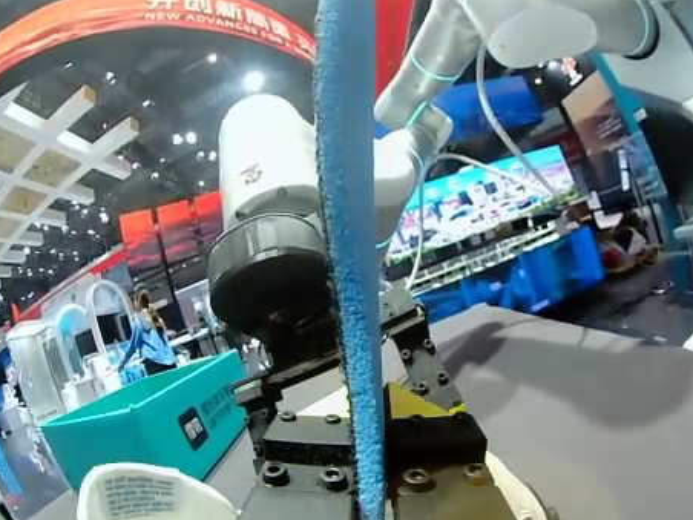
Determine whether the insole seen at (347, 206) or pixel (618, 365) is closer to the camera. Use a full sentence.
=> Between the insole seen at (347, 206) and pixel (618, 365), the one that comes first in depth is the insole seen at (347, 206).
Checking: how far is pixel (479, 178) from my camera right now? Tell me briefly.
=> The depth of pixel (479, 178) is 2.45 meters.
Pixel (511, 253) is it farther from camera than pixel (419, 98)? Answer yes or no.
=> yes
Camera distance of pixel (604, 102)? Tell me briefly.
=> Pixel (604, 102) has a depth from the camera of 3.20 meters.
